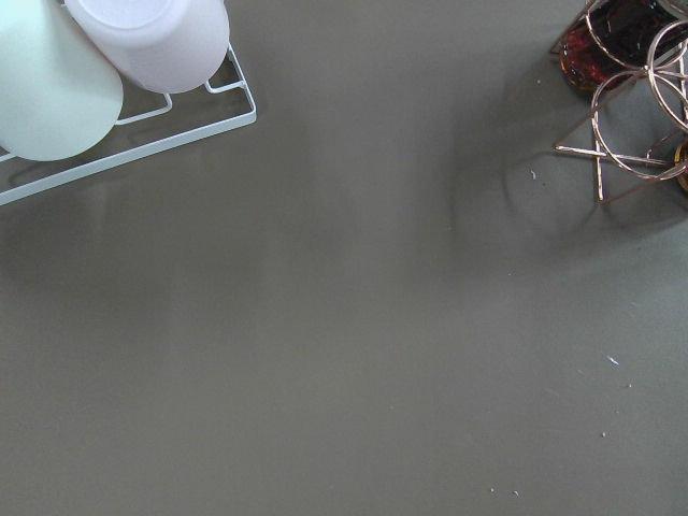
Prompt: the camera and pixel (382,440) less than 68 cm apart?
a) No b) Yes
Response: b) Yes

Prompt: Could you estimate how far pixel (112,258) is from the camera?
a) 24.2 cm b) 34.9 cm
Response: b) 34.9 cm

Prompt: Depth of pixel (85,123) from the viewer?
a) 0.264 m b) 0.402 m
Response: a) 0.264 m

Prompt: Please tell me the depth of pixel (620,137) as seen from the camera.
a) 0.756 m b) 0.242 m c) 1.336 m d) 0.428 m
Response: d) 0.428 m

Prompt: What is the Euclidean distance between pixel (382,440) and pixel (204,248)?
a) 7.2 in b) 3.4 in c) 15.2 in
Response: a) 7.2 in

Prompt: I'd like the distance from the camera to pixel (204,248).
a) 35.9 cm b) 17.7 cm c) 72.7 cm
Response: a) 35.9 cm

